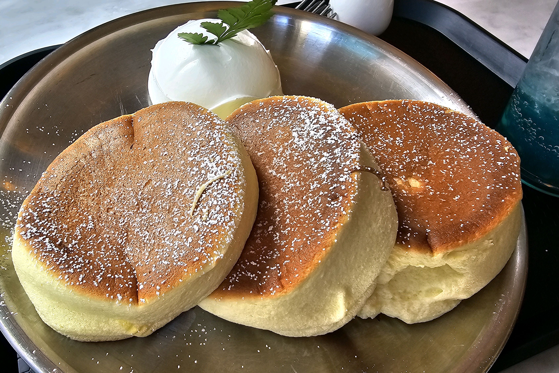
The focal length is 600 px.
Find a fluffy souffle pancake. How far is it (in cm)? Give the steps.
Location: (136, 222)
Opposite edges: (37, 310), (233, 135)
Span in pixels = sqrt((233 - 37)^2 + (310 - 135)^2) = 263 px
True span ≈ 10.5 cm
Distance = focal length * true span / span in pixels = 600 * 10.5 / 263 = 24.0 cm
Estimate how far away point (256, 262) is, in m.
0.24
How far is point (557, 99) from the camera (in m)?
0.29
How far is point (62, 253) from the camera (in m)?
0.23
